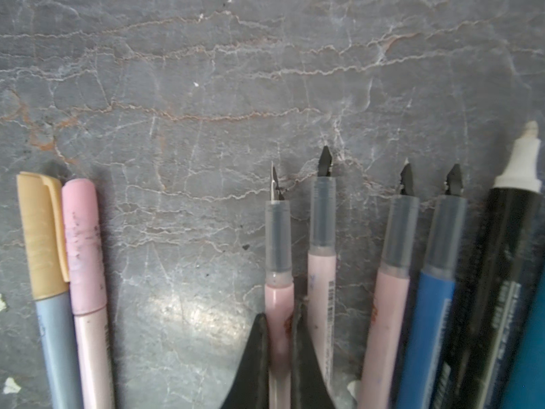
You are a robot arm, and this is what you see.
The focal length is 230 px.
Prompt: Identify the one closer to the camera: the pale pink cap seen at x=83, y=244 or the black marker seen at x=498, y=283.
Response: The black marker

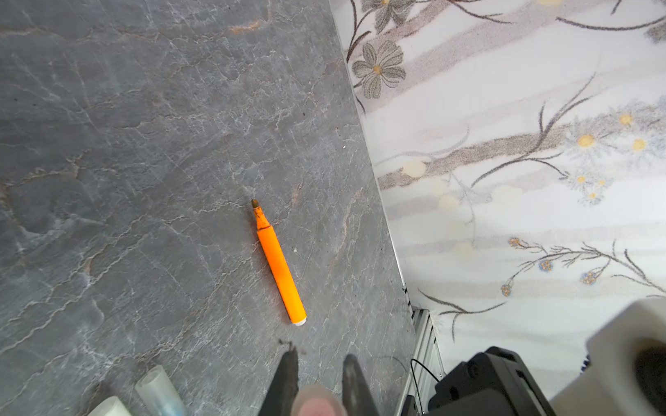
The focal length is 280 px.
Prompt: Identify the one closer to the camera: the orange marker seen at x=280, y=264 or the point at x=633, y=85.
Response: The orange marker seen at x=280, y=264

